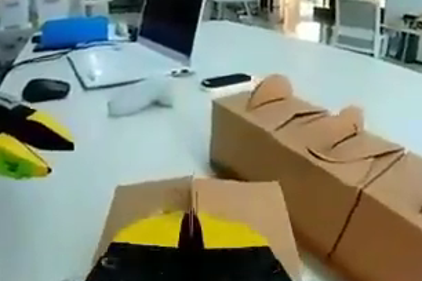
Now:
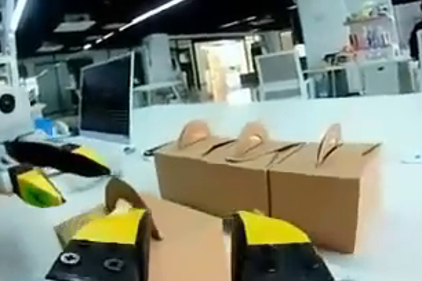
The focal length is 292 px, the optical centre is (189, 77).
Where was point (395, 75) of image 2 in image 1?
out of view
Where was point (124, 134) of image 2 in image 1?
[185, 52]
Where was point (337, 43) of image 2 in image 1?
[419, 7]
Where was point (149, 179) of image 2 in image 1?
[201, 122]
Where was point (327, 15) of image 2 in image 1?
out of view
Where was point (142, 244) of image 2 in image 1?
on the gripper
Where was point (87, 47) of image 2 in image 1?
out of view
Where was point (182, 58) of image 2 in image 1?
out of view
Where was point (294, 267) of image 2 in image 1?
on the gripper
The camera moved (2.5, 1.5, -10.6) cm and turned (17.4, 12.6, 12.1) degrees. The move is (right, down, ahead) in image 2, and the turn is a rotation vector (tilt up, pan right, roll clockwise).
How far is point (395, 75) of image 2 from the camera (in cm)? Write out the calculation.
In image 1: out of view, so can't triangulate
Estimated depth ≈ 243.0 cm
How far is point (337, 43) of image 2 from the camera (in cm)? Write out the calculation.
In image 1: (419, 7)
Lens distortion: too large to triangulate
Estimated depth ≈ 437.4 cm
